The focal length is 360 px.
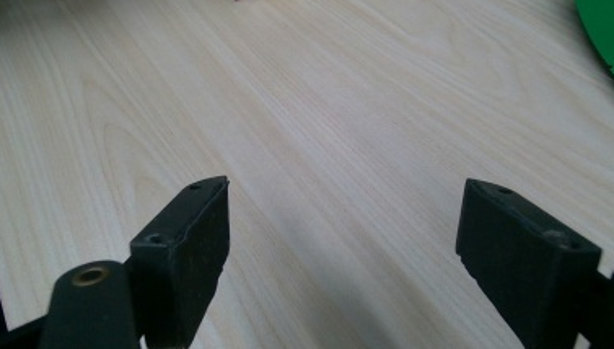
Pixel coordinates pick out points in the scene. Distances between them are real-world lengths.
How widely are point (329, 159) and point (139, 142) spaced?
0.097 m

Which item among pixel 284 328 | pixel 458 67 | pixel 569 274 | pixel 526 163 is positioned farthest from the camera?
pixel 458 67

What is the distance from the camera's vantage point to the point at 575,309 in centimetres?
6.6

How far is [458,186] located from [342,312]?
7.0 centimetres

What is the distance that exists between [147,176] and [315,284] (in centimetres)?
9.5

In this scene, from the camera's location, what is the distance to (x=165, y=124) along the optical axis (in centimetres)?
18.3

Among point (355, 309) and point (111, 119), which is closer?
point (355, 309)

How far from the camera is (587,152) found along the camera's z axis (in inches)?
5.91

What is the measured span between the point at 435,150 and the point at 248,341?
0.110 meters

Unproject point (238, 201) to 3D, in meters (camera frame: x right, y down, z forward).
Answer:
(-0.030, 0.012, 0.156)

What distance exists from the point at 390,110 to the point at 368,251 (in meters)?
0.071

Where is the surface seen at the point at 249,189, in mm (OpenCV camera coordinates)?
(-25, 7, 158)

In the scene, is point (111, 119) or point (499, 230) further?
point (111, 119)

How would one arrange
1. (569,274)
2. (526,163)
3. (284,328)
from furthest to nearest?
(526,163), (284,328), (569,274)

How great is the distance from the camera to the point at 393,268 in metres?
0.135

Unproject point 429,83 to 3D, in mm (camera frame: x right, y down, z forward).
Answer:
(61, -45, 177)

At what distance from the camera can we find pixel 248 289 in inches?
5.40

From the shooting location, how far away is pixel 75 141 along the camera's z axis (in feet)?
0.605

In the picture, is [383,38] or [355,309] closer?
[355,309]

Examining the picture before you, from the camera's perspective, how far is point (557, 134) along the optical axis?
0.156 metres

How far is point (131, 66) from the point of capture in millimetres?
208

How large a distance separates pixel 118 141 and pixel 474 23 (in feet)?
0.662

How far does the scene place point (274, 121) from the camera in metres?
0.176
